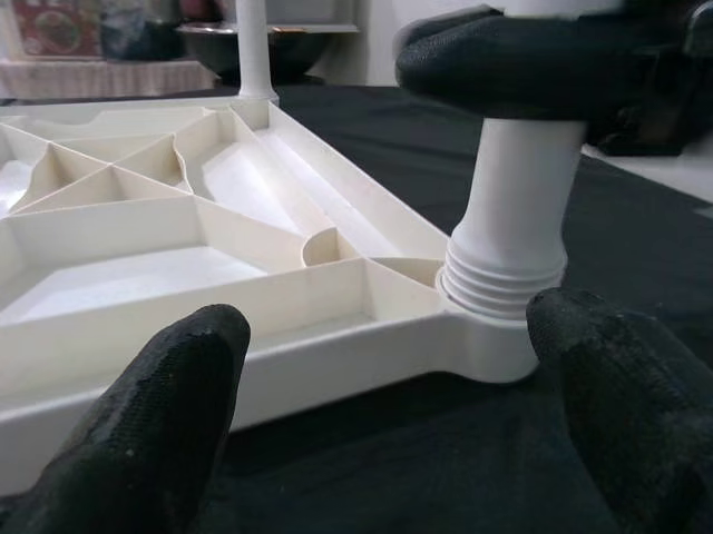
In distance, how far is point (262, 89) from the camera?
22.37 inches

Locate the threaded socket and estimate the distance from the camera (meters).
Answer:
[490, 347], 0.195 meters

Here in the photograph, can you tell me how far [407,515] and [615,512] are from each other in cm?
10.8

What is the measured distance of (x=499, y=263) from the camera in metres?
0.181

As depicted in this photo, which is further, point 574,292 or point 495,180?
point 495,180

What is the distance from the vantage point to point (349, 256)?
0.824 ft

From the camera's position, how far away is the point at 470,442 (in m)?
0.189

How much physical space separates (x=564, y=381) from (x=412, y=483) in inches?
4.38

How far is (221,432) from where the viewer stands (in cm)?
8.0

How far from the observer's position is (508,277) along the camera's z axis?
18.1cm

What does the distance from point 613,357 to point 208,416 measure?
67mm

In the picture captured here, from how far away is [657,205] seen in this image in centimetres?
44.6

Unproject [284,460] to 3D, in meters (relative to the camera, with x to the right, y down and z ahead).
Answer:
(-0.032, 0.078, 0.180)

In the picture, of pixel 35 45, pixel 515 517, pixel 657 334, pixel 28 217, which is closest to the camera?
pixel 657 334

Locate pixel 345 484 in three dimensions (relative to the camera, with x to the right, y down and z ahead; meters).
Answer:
(-0.008, 0.084, 0.172)

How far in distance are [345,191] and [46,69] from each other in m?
1.177

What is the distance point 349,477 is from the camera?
6.88 inches

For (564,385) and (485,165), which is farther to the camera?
(485,165)
